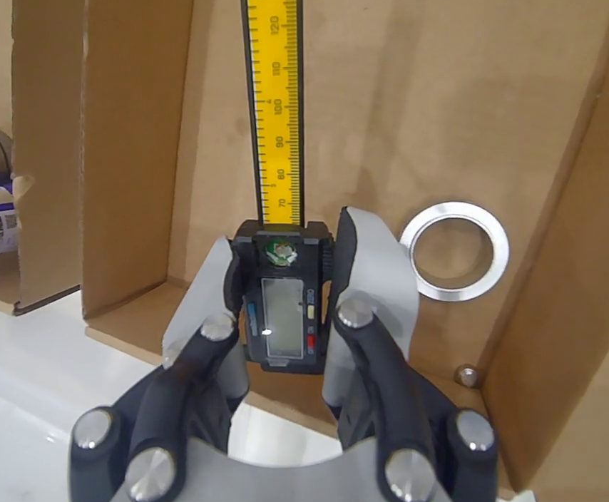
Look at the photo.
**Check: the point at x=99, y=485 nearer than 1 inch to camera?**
No.

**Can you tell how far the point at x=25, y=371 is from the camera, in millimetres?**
Approx. 293 millimetres.

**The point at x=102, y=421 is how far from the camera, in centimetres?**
Approx. 6.8 centimetres.

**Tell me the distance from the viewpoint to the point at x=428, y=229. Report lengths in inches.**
Approx. 7.0 inches.

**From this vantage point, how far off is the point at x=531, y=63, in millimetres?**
Approx. 147 millimetres.

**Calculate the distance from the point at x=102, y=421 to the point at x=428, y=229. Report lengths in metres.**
Approx. 0.159 metres.

